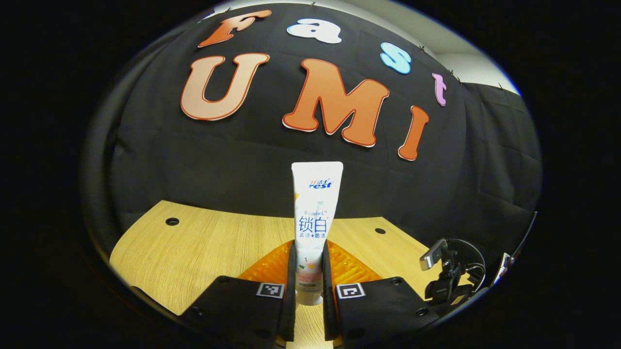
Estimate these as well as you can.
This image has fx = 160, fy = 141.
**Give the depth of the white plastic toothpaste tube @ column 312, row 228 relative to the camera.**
Approximately 0.116 meters

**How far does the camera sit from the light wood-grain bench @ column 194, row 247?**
Approximately 0.325 meters

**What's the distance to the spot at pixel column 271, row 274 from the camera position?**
Approximately 0.080 meters

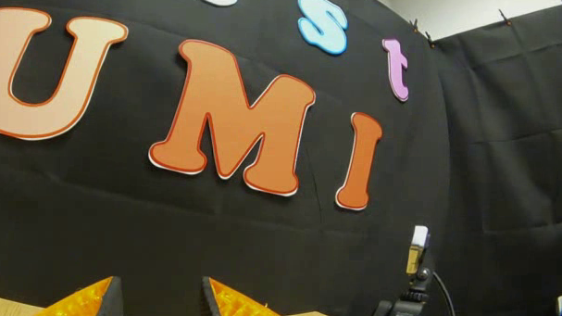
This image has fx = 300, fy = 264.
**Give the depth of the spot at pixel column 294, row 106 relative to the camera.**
Approximately 0.748 meters

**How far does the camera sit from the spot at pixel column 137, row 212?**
Approximately 0.518 meters

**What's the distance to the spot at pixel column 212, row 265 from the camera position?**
Approximately 0.617 meters

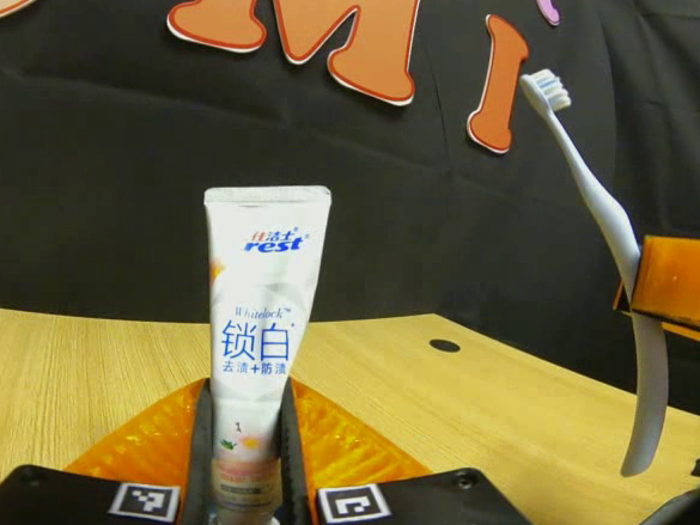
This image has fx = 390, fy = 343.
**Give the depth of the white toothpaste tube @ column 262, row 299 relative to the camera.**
Approximately 0.114 meters

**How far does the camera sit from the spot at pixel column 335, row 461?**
Approximately 0.093 meters

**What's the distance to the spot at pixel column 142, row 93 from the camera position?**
Approximately 0.337 meters

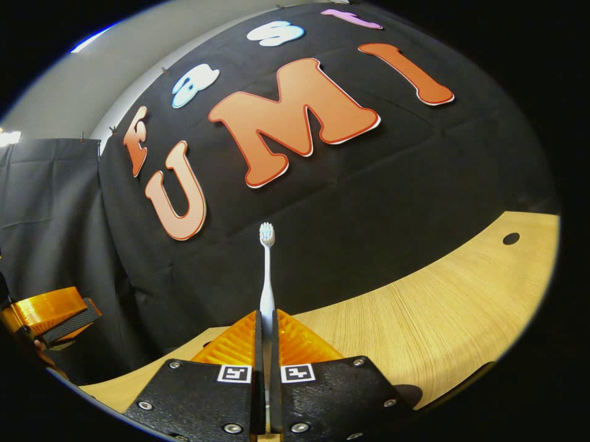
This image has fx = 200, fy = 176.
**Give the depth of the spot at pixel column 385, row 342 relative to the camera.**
Approximately 0.218 meters

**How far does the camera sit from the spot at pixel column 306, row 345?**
Approximately 0.089 meters

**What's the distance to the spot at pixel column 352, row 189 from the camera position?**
Approximately 0.399 meters

